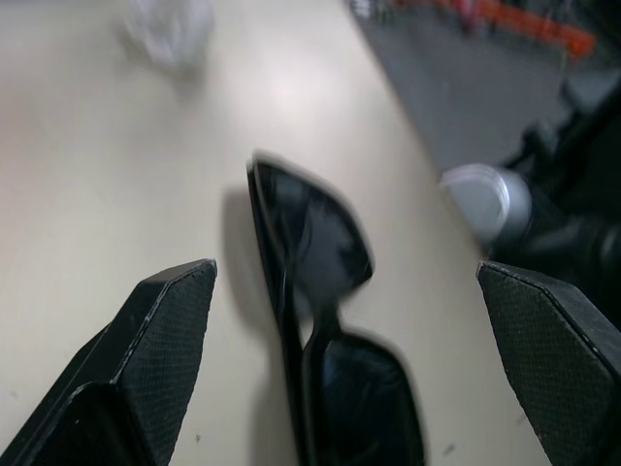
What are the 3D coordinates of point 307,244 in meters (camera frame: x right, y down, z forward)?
(-0.002, 0.003, 0.147)

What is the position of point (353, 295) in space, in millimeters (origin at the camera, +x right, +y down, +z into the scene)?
(17, 25, 162)

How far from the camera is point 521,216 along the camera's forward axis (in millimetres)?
346

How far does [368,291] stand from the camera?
0.17 metres

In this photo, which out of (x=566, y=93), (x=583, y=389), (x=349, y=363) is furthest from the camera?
(x=566, y=93)

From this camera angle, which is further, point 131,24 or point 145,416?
point 131,24

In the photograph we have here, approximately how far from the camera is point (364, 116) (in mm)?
223

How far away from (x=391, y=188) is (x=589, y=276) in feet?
0.61

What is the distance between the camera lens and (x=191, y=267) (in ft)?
0.31

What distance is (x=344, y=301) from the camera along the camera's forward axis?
0.16 meters

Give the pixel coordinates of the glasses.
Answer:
[320,292]

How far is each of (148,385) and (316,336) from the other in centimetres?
6.9

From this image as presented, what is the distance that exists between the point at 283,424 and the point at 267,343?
29 millimetres

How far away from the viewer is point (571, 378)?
6.5cm

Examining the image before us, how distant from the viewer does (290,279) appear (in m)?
0.14

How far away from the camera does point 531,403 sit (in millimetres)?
77

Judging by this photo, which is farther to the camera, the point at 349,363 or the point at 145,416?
the point at 349,363

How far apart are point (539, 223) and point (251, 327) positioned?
0.30m
